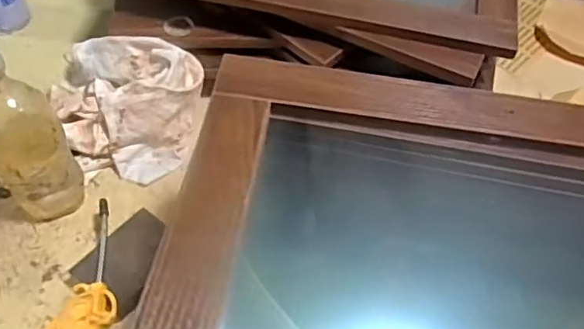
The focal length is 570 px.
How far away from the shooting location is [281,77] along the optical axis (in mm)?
459

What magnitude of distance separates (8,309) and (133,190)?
176mm

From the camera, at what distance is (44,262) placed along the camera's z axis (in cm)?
60.6

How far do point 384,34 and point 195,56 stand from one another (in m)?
0.227

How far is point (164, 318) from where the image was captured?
1.098 feet

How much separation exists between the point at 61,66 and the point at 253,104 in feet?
1.480

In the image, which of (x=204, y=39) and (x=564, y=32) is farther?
(x=564, y=32)

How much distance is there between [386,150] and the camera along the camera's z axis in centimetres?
46.6

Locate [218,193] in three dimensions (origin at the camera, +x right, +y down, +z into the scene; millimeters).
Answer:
(-49, 20, 386)

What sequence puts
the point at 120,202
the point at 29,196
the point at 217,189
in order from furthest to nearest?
the point at 120,202 > the point at 29,196 > the point at 217,189

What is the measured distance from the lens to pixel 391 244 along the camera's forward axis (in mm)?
571

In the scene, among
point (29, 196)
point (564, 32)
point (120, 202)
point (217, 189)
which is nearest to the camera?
point (217, 189)

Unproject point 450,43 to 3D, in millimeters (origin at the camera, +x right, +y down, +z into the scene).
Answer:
(180, -136, 633)

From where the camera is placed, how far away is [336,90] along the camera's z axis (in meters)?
0.458

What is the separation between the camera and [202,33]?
69.8 centimetres

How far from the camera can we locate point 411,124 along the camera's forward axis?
440 mm

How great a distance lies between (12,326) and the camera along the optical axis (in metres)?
0.565

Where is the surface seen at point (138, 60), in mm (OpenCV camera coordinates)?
(-177, -121, 683)

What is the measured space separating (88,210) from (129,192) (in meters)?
0.049

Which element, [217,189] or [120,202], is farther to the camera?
[120,202]

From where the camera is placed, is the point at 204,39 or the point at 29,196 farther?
the point at 204,39

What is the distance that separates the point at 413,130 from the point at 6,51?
23.31 inches

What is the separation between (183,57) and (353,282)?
0.331 meters
